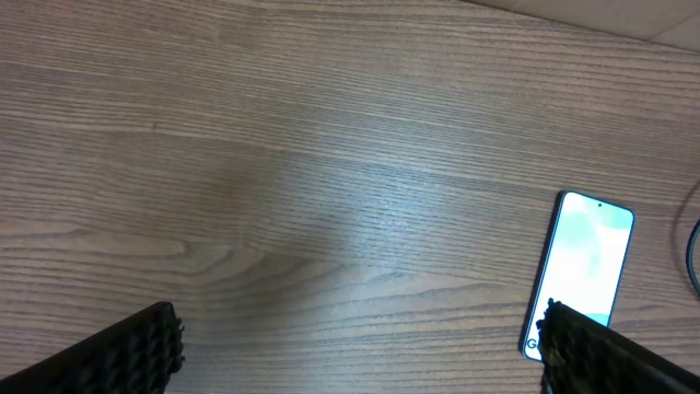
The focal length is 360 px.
**Pixel (465, 83) closer than 0.5 m to the lens? Write 1 for yes and 0 for no.**
1

**Depth reading at pixel (31, 182) (metres)?**
About 0.285 m.

**So how far away from us is pixel (266, 146) in this picture (metres)?**
About 0.306 m.

**How far does pixel (665, 329) sit from pixel (533, 303) (metres)?**
About 0.143 m.

**Any idea how far pixel (465, 83) is from pixel (31, 182) (metres)?**
About 0.379 m.

**From the camera, how far is pixel (384, 324) (metres)?**
About 0.312 m.

